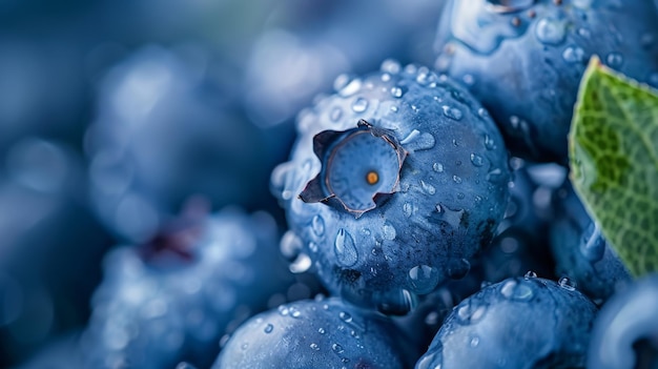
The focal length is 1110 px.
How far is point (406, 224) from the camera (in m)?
0.063
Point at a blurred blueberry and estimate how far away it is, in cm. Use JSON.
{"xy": [172, 143], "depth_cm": 9.5}
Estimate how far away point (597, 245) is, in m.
0.066
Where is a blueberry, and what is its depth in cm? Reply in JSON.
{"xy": [392, 186], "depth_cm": 6.4}
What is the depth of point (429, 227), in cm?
6.3
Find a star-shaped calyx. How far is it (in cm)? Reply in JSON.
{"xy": [355, 168], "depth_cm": 6.7}
